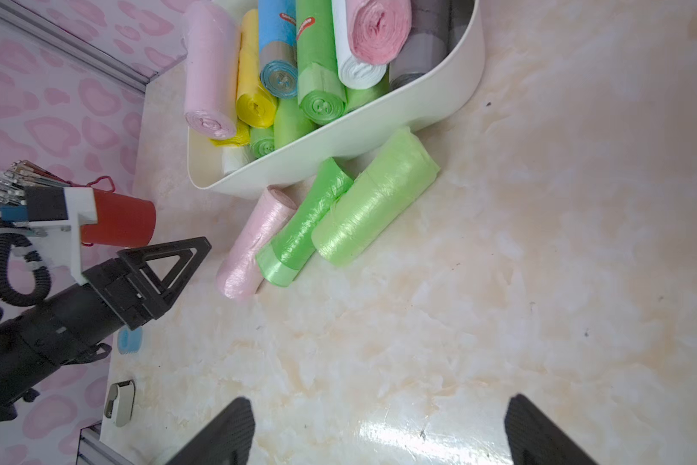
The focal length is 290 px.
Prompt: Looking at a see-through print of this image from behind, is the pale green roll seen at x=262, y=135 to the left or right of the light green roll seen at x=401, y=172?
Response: right

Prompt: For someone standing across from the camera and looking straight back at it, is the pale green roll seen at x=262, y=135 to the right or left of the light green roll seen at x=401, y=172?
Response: right

